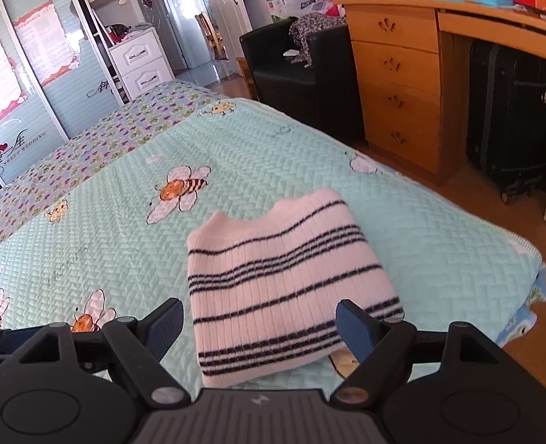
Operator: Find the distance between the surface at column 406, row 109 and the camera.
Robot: 102.0 cm
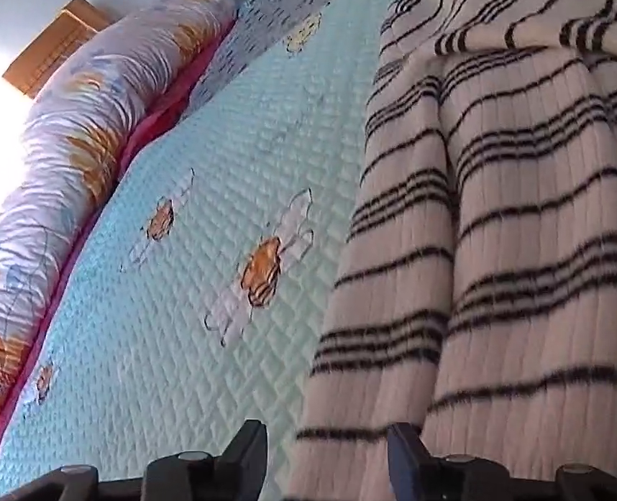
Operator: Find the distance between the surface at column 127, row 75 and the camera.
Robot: 119.4 cm
